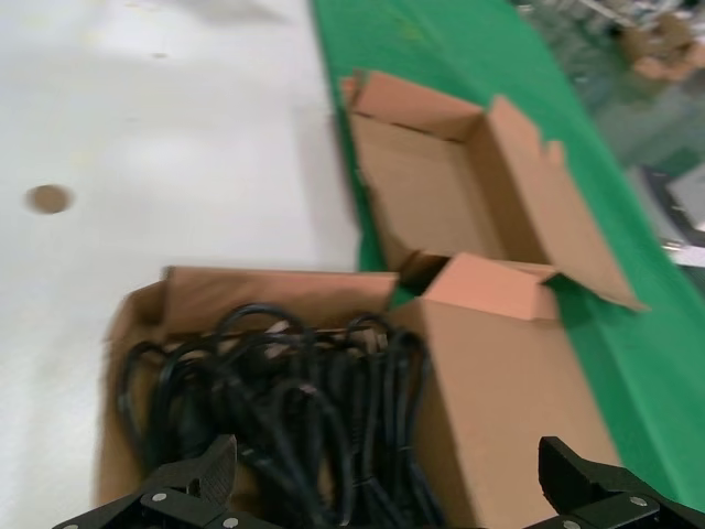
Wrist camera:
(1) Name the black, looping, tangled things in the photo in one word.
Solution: Cables
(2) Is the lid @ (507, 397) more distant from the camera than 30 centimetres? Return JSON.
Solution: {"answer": true}
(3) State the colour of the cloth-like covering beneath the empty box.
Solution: Bright green
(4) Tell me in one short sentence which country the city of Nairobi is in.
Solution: Nairobi is in Kenya.
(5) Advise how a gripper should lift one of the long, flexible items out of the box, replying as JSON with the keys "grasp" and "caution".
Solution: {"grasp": "pinch one exposed loop from above and lift slowly", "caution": "it may be tangled with the others, so stop if it snags"}
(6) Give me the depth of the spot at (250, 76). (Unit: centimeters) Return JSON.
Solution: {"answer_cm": 48.2}
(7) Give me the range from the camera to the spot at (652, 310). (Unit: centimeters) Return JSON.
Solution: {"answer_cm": 58.9}
